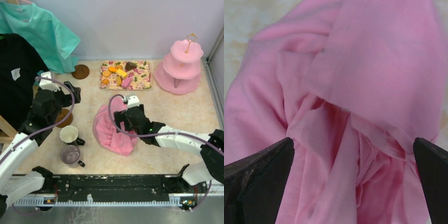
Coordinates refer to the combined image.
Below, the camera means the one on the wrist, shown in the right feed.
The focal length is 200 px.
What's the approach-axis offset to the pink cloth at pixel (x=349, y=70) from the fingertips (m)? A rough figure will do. 0.06 metres
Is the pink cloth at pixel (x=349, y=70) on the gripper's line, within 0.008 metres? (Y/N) N
